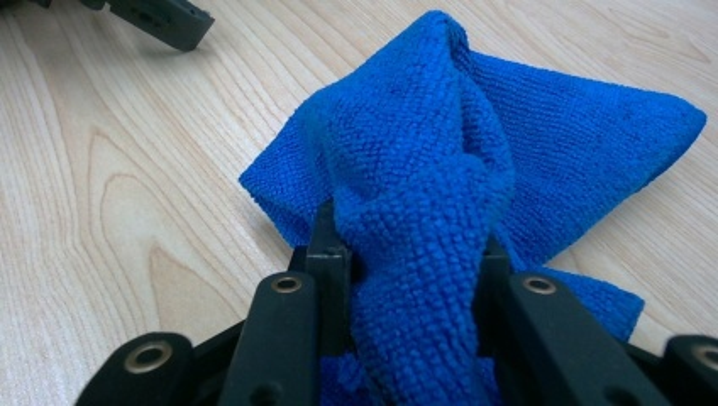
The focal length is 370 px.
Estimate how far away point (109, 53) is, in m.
0.20
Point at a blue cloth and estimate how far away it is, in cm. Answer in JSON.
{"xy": [425, 120], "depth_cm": 8.4}
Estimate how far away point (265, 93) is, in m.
0.18
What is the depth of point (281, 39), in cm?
20.3
